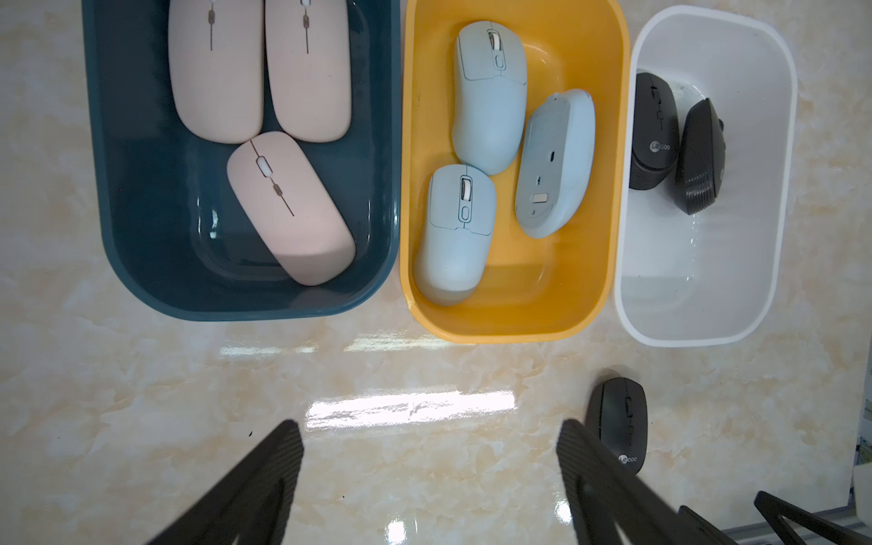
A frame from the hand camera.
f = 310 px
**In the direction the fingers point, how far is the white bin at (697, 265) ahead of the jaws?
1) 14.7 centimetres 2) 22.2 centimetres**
2)

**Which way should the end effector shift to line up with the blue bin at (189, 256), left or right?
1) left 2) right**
1)

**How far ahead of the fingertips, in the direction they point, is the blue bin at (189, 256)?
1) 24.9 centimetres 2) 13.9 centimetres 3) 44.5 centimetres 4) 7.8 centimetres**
2)

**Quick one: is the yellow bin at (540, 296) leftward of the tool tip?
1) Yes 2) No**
2)

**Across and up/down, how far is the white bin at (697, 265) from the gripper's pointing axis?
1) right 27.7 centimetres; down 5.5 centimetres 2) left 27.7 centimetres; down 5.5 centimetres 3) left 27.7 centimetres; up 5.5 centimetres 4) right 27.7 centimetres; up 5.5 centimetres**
1)

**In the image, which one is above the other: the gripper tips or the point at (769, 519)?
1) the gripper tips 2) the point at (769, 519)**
1)

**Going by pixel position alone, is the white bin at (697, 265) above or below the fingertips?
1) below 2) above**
2)

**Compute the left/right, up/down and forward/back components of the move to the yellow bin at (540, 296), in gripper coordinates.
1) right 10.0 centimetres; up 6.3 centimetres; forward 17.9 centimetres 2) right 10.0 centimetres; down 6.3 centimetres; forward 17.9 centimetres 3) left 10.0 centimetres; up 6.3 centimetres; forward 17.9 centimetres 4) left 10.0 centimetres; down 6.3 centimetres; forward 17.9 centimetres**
2)

